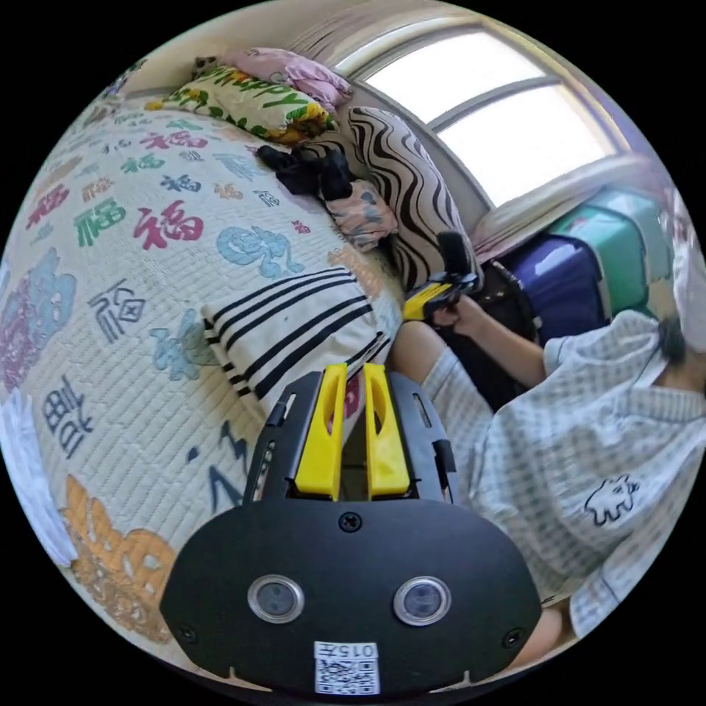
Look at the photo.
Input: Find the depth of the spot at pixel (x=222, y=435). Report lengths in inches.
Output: I'd say 7.4 inches.
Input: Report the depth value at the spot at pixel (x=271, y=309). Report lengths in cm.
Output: About 23.2 centimetres from the camera.
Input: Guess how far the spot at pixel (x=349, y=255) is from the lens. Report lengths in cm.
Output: Estimated at 52.6 centimetres.
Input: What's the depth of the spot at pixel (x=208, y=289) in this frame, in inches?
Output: Its depth is about 8.8 inches.
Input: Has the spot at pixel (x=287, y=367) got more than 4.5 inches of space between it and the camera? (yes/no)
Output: yes
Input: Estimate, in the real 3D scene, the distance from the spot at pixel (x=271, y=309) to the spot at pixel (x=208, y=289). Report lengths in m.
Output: They're about 0.100 metres apart.
